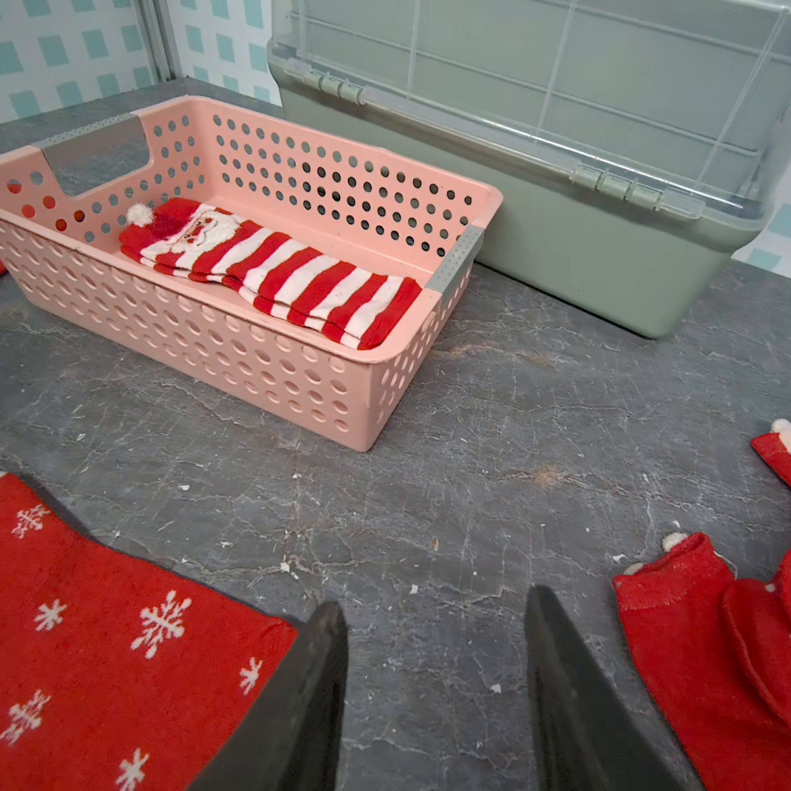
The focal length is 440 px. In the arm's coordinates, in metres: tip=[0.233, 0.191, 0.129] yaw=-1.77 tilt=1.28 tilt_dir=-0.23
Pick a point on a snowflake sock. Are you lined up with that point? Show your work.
Snowflake sock: pixel (33, 636)
Spot straight below the gripper: (396, 751)
Gap right in the image ≈ -0.154 m
Gap up in the image ≈ 0.030 m
Image right, in the arm's axes = (cos(yaw), sin(yaw)) = (cos(-1.77), sin(-1.77)) = (-0.198, -0.980)
Image up, in the arm's axes = (-sin(yaw), cos(yaw)) = (0.980, -0.198)
Move = gap right × image right + gap up × image up = -0.154 × (-0.198, -0.980) + 0.030 × (0.980, -0.198) = (0.060, 0.145) m
Target = tip + move = (0.233, 0.191) + (0.060, 0.145) = (0.293, 0.336) m
Distance to move = √(0.060² + 0.145²) = 0.157 m
Lined up (within 0.02 m)? 0.157 ≥ 0.02, so no
